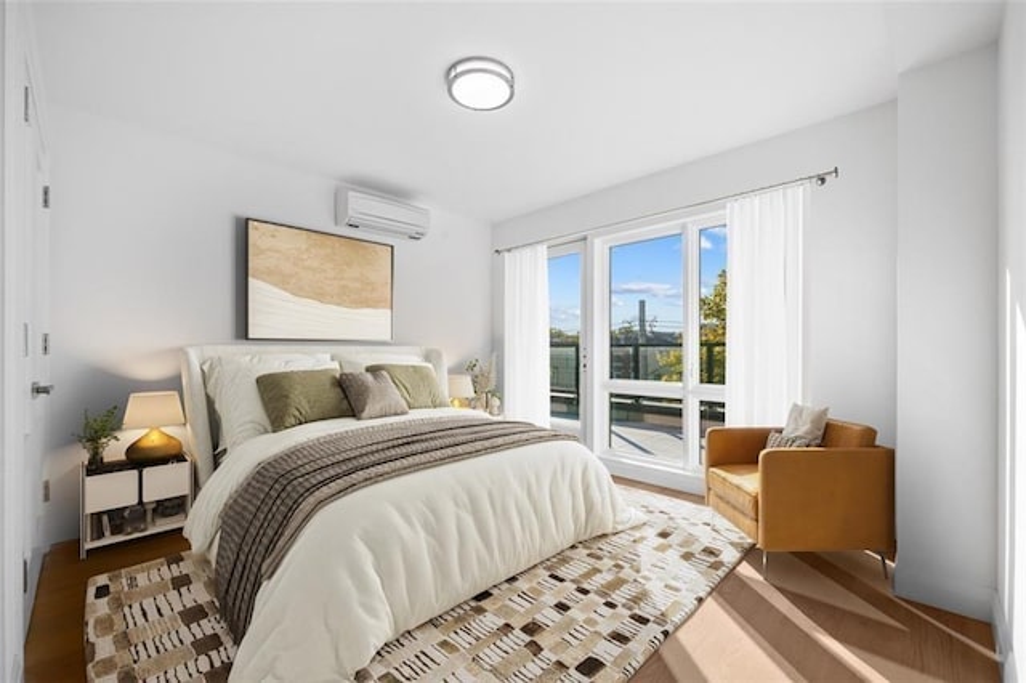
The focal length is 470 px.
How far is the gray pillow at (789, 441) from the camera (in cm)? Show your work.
Edge pixels: (766, 443), (813, 443)
True span: about 25.4 cm
Apparent span = 813 - 766 = 47 px
Depth = focal length * true span / apparent span = 470 * 25.4 / 47 = 254.0 cm
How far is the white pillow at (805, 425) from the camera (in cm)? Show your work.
Edge pixels: (811, 405), (800, 442)
True span: about 20.9 cm
Apparent span = sqrt((811 - 800)^2 + (442 - 405)^2) = 39 px
Depth = focal length * true span / apparent span = 470 * 20.9 / 39 = 251.9 cm
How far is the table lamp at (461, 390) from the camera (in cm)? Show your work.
Edge pixels: (461, 373), (461, 407)
True span: about 30.7 cm
Apparent span = 407 - 373 = 34 px
Depth = focal length * true span / apparent span = 470 * 30.7 / 34 = 424.4 cm
